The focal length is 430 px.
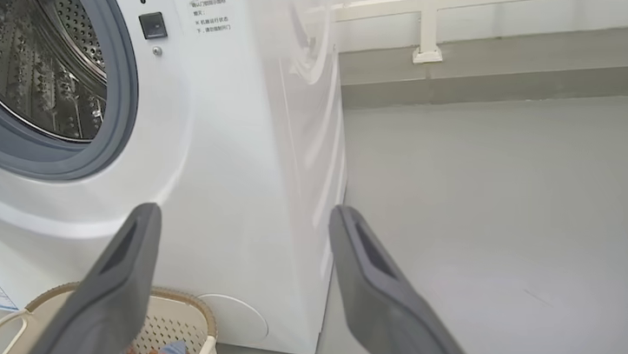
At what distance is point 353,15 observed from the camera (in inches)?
49.70

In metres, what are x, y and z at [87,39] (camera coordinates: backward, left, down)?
(-0.763, 0.438, -0.269)

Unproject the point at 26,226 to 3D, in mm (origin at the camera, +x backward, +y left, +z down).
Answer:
(-525, 396, 68)

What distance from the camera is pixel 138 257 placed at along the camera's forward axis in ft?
0.276

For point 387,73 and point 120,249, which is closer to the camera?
point 120,249

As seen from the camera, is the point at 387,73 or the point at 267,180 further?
the point at 387,73

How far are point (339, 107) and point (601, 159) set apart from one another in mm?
524

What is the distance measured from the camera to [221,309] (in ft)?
1.801

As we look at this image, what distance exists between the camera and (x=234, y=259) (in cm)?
48.9

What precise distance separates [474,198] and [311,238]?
0.437m

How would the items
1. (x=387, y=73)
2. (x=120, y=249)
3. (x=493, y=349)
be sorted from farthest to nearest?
(x=387, y=73)
(x=493, y=349)
(x=120, y=249)

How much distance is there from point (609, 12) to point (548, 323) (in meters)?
0.992

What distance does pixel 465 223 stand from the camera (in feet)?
2.663

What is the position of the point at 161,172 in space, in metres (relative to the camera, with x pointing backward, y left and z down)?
(-0.452, 0.169, -0.006)

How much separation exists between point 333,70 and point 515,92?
61.6 centimetres

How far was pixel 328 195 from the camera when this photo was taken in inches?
26.33

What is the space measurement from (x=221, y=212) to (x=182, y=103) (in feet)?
0.408

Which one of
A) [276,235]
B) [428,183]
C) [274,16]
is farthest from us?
[428,183]

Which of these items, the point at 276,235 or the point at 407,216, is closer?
the point at 276,235

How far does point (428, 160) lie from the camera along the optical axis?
3.232 ft

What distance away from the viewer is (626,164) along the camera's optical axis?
2.956 feet

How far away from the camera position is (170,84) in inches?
15.40
